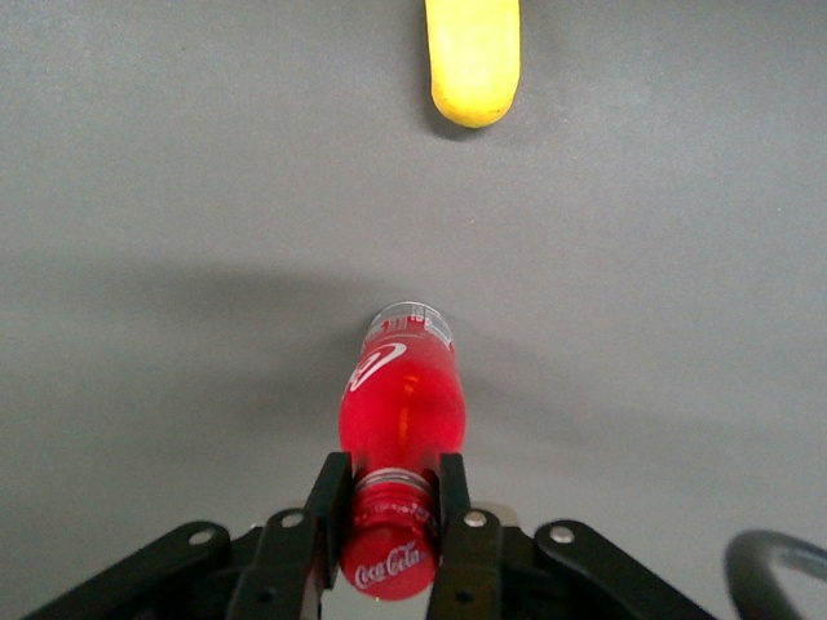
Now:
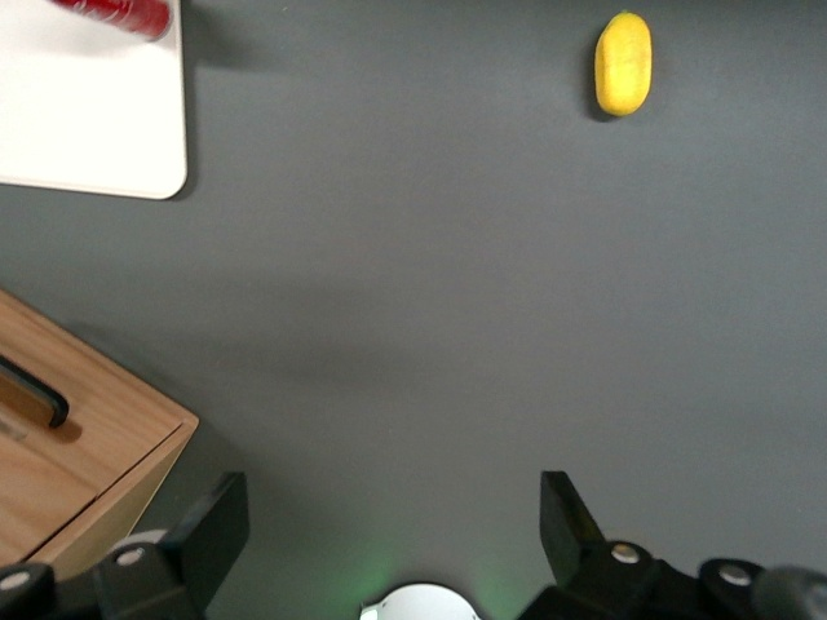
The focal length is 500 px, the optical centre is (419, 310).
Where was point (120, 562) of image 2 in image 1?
on the gripper
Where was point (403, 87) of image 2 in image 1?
[81, 64]
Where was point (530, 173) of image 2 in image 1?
[329, 229]
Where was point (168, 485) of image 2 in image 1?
out of view
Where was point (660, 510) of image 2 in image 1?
out of view
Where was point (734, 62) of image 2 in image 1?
[676, 42]
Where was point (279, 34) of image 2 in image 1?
out of view
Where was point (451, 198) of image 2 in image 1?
[191, 270]
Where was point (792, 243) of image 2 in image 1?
[777, 352]
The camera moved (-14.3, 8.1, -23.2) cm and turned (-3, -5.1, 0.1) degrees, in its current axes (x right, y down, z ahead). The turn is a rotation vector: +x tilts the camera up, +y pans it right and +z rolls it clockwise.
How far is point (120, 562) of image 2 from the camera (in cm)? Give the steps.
Match in image 1: it moves with the camera, so can't triangulate
Estimated depth: about 9.5 cm
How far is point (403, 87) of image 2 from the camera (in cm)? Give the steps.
Match in image 1: (81, 64)
Lens distortion: small
With the camera's turn undone = (81, 64) rotated by (3, 5.1, -0.1) degrees = (134, 46)
Shift in x = 134 - 403 = -269 px
Pixels from centre = 134 - 419 = -285 px
Depth = (focal length * move right - pixels from centre * move ahead) / shift = (500 * (-14.3) - (-285) * (-23.2)) / (-269) = (-7150 - 6612) / (-269) = -13762 / (-269) = 51.2 cm
